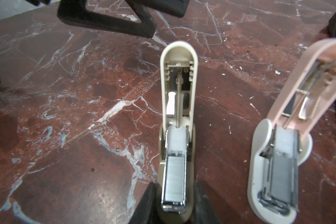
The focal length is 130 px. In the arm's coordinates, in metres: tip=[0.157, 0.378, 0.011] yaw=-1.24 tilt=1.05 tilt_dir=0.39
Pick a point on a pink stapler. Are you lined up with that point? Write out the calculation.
Pink stapler: pixel (281, 158)
Spot straight below the gripper: (171, 188)
Gap right in the picture ≈ 0.078 m
Gap up in the picture ≈ 0.015 m
Picture right, in the arm's axes = (cos(yaw), sin(yaw)) = (cos(-1.24), sin(-1.24)) = (0.325, -0.946)
Picture up, in the arm's axes = (-sin(yaw), cos(yaw)) = (0.946, 0.325)
Move = gap right * picture right + gap up * picture up = 0.078 * (0.325, -0.946) + 0.015 * (0.946, 0.325) = (0.040, -0.069) m
New position = tip + move = (0.157, 0.378) + (0.040, -0.069) = (0.197, 0.309) m
Distance to move = sqrt(0.040^2 + (-0.069)^2) = 0.080 m
Lined up (within 0.02 m)? 0.080 >= 0.02, so no
